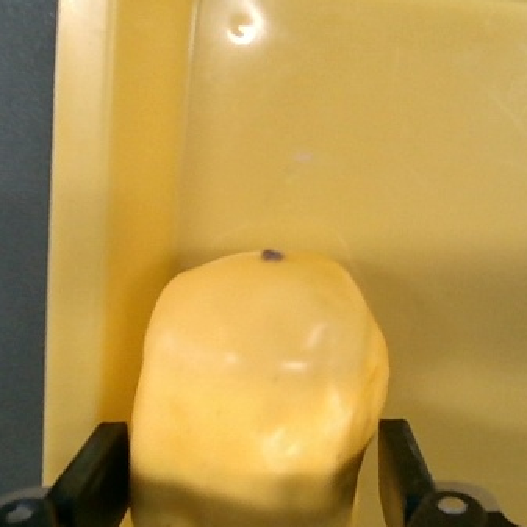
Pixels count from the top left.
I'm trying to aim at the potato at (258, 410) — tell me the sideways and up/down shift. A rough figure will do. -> right: 0 centimeters, then up: 3 centimeters
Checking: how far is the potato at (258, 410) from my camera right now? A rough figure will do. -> 13 centimeters
